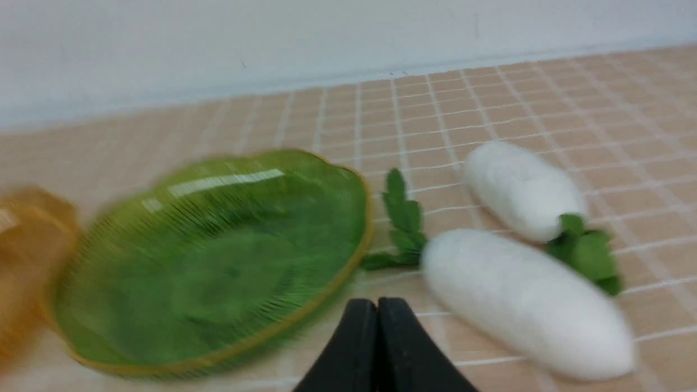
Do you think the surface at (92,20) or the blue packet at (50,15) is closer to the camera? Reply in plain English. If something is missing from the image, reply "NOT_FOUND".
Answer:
NOT_FOUND
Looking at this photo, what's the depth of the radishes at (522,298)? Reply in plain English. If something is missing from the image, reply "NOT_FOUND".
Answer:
Estimated at 26.3cm.
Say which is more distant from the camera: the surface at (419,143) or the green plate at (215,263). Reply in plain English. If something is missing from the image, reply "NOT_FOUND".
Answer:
That would be the surface at (419,143).
